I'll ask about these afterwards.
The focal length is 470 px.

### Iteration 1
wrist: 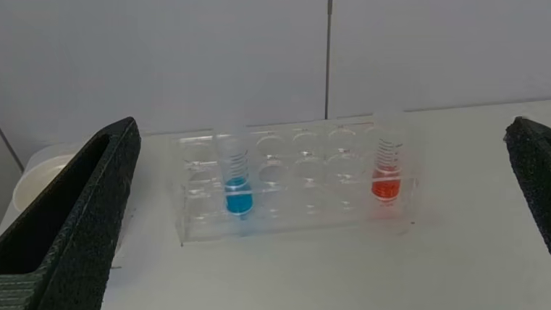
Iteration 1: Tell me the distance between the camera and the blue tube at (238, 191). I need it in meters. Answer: 0.458

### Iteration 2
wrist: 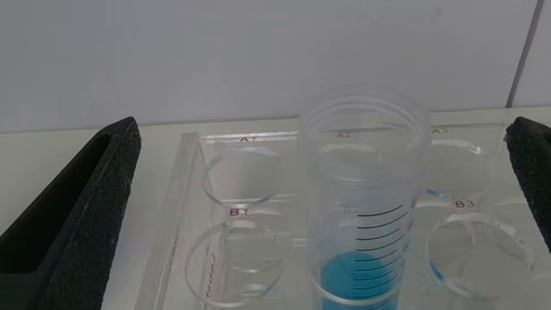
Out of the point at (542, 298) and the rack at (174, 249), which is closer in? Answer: point at (542, 298)
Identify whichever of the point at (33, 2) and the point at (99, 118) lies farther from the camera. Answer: point at (99, 118)
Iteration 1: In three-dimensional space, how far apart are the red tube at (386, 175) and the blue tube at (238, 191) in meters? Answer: 0.145
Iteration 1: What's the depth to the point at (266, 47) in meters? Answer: 0.526
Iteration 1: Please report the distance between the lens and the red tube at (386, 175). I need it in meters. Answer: 0.457
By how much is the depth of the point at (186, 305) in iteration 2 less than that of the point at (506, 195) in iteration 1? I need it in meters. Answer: 0.291
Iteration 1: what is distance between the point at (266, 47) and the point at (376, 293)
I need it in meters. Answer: 0.286
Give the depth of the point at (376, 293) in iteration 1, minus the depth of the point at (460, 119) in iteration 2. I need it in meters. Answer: 0.141
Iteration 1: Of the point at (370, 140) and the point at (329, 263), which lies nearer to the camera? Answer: point at (329, 263)
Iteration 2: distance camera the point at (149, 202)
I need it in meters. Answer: 0.280
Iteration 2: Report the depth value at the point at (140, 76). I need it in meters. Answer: 0.288
